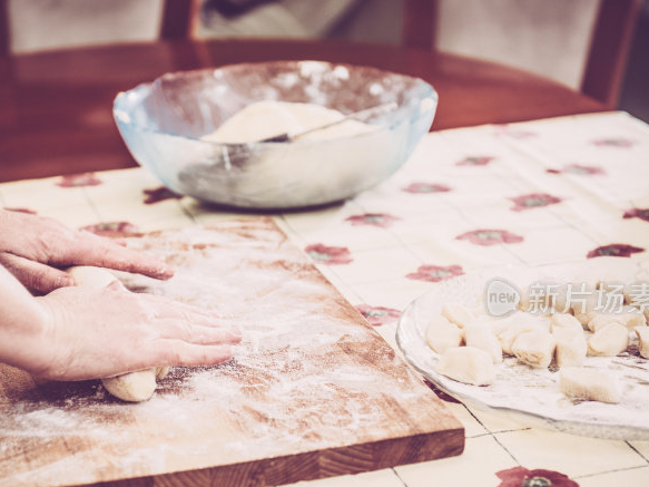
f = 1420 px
What is the distance between the camera and the clear glass bowl at (x=272, y=166)? That's 116.9 cm.
How far away from the viewer does the point at (x=558, y=144) sit? Close to 139.1 cm.
I want to know how far the point at (x=222, y=375) is from the clear glass bowl at (x=272, y=166). I get 28.0 cm.
Please tell me the depth of the point at (x=497, y=399) as seen from the camera. 90.9 cm.
In this picture, how far from the camera is the point at (x=481, y=383)? The depth is 92.4 cm.
What's the depth of the point at (x=222, y=375) in this frame? It's roughly 94.1 cm from the lens.
how far apart the point at (x=558, y=144) and the point at (x=481, y=383) Estimated: 52.9 cm.
